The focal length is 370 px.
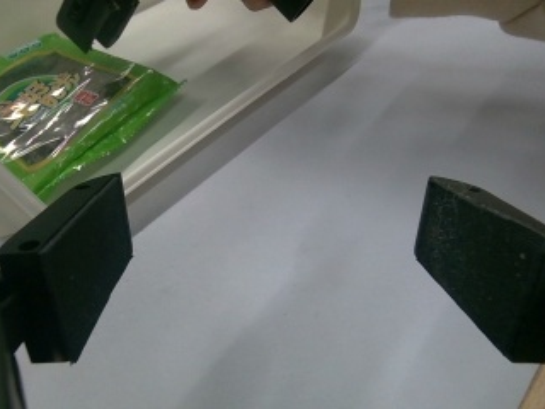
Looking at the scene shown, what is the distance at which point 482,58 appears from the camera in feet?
0.872

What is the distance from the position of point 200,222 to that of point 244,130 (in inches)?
2.79

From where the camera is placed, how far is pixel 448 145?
0.214 meters

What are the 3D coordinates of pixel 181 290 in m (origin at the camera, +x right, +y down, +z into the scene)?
(-0.041, 0.038, 0.163)

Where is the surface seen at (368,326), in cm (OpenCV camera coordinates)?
(3.9, 4.9, 15.2)

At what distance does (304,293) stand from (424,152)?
11.1cm

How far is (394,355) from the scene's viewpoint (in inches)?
5.72

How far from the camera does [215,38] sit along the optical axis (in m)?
0.293

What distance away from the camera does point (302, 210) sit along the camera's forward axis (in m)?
0.189

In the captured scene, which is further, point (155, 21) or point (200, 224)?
point (155, 21)

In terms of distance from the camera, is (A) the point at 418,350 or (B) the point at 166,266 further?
(B) the point at 166,266

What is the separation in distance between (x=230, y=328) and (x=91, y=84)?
176 millimetres

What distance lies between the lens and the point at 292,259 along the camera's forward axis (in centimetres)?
17.2

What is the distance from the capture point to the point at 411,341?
0.148 m

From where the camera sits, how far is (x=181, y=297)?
0.529ft

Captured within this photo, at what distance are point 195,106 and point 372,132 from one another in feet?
0.371

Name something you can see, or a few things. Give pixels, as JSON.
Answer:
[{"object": "tray", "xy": [254, 72]}]

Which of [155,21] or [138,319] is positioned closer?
[138,319]
